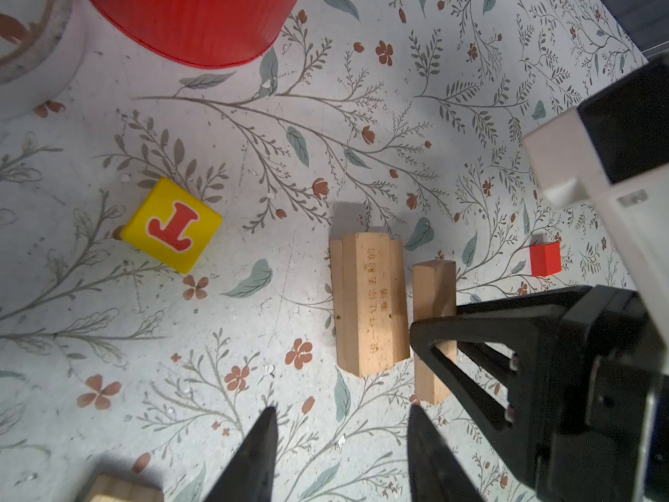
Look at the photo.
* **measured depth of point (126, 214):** 144 mm
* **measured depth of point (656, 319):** 97 mm
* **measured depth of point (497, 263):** 289 mm
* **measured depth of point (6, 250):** 124 mm
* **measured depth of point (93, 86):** 138 mm
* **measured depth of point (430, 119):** 246 mm
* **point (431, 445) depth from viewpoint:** 77 mm
